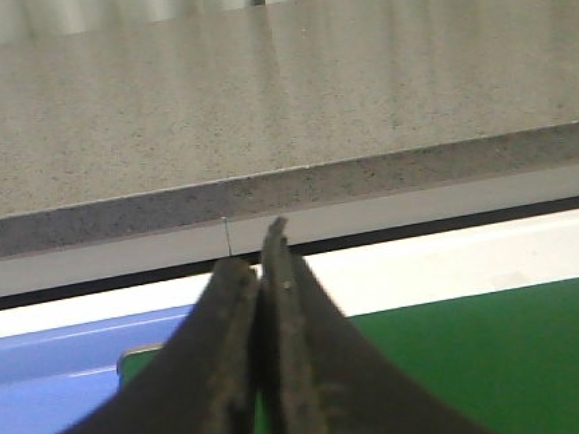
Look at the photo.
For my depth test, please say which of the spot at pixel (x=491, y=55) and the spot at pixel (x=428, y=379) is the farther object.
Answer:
the spot at pixel (x=491, y=55)
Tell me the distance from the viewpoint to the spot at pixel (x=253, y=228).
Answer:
about 62 cm
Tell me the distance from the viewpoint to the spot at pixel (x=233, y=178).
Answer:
about 58 cm
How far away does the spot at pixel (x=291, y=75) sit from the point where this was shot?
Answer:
about 80 cm
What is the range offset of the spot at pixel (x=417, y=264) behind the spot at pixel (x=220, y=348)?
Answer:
about 52 cm
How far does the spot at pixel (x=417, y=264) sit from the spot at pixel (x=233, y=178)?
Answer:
about 18 cm
